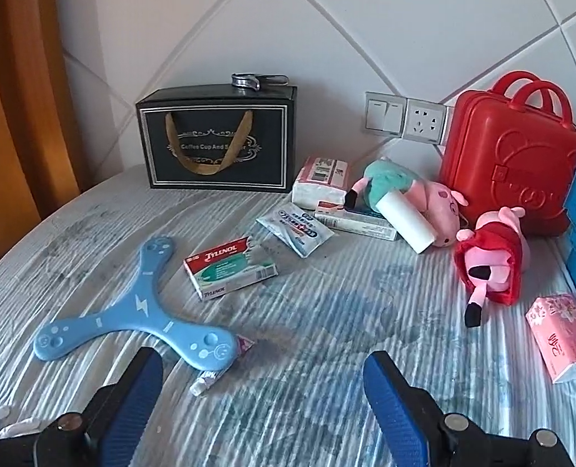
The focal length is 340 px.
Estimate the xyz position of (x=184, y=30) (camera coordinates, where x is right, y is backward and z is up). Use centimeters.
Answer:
(-18.9, -55.3, 39.8)

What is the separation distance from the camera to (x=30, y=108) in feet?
1.756

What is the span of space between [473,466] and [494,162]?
540 millimetres

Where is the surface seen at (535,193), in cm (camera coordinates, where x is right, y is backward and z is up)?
(44.2, -49.0, 8.1)

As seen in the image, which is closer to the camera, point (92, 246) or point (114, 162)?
point (92, 246)

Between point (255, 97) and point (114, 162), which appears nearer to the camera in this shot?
point (255, 97)

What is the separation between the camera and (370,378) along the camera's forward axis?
0.348 ft

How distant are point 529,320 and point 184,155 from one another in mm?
622

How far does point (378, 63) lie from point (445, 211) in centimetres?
29.8

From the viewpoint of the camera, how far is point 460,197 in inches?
20.29

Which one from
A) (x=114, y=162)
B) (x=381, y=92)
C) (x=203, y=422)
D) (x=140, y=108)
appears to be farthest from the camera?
(x=114, y=162)

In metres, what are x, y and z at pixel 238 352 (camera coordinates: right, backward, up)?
(-0.050, -0.333, -0.122)

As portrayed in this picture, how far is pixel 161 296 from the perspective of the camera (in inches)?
16.17

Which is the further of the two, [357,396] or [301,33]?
[301,33]

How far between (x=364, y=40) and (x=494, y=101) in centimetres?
25.3

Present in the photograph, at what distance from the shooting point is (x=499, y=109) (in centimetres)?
44.3

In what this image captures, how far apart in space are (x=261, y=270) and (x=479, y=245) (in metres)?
0.286

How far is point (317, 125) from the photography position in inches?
25.78

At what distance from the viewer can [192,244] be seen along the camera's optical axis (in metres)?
0.499

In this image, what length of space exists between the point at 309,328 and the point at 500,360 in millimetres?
250

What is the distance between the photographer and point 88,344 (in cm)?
34.3

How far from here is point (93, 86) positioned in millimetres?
620

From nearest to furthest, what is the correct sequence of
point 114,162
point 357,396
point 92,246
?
point 357,396 < point 92,246 < point 114,162
